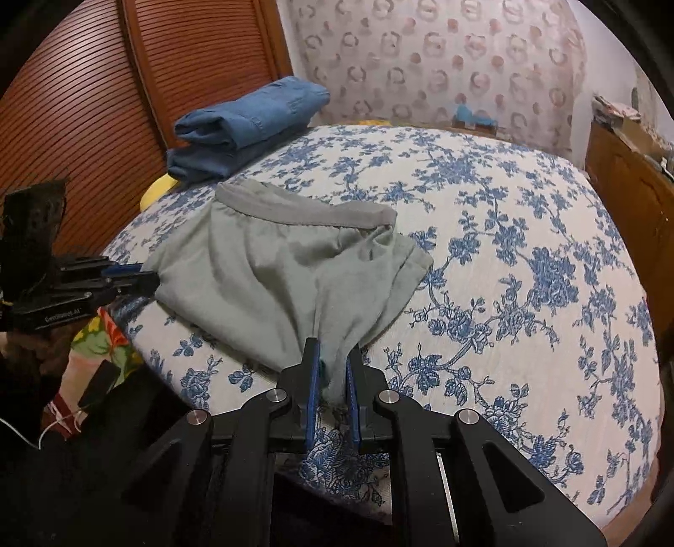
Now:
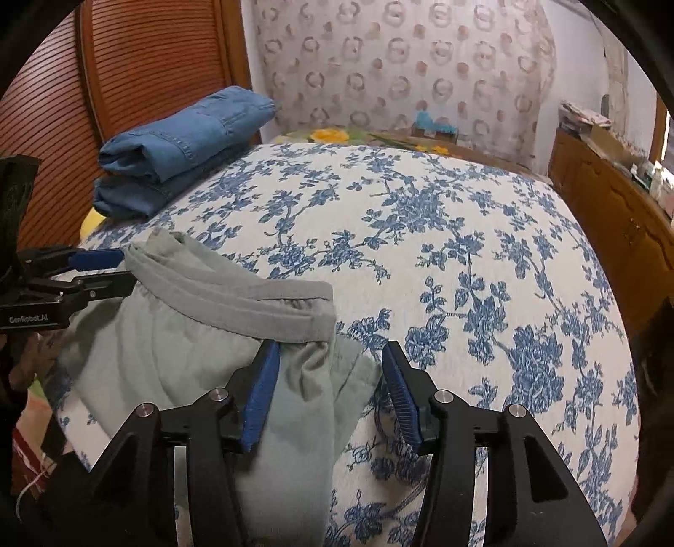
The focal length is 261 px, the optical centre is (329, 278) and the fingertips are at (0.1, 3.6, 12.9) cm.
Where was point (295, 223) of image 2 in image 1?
[358, 177]
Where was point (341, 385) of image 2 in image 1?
[400, 264]
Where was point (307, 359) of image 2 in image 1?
[376, 236]
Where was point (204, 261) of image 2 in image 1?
[288, 199]
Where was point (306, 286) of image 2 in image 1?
[375, 204]
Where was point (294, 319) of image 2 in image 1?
[367, 212]
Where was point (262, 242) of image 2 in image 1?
[333, 188]
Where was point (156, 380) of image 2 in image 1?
[249, 270]
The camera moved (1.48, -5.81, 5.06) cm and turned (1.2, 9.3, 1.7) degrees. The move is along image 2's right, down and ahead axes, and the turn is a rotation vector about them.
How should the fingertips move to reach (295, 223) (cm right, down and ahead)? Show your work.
Same point in image 1: (358, 177)
Lens distortion: too large to triangulate
Depth ~ 22.4 cm
Right of the camera ~ -3.0 cm
Down from the camera ~ -4.9 cm
Offset = (right, down, depth) - fingertips = (-3.0, -4.9, 22.4) - (0.1, 3.6, 12.9) = (-3.1, -8.5, 9.5) cm
Is that point where the fingertips would close? no
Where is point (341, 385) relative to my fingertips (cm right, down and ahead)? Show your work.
Same point in image 1: (400, 264)
Lens distortion: small
Corrected for the turn = (400, 264) rotated by (-1.2, -9.3, -1.7) degrees = (356, 268)
Disparity in y = 268 - 385 = -117 px
Pixels from centre = 268 - 278 = -10 px
Depth = (focal length * move down - pixels from centre * move ahead) / disparity = (261 * (-5.81) - (-10) * 5.06) / (-117) = (-1516.41 - (-50.6)) / (-117) = -1465.81 / (-117) = 12.5 cm
Right of the camera ~ 0.6 cm
Down from the camera ~ 5.5 cm
Offset = (right, down, depth) - fingertips = (0.6, 5.5, 12.5) - (0.1, 3.6, 12.9) = (0.5, 1.9, -0.4) cm
Is that point where the fingertips would close? maybe
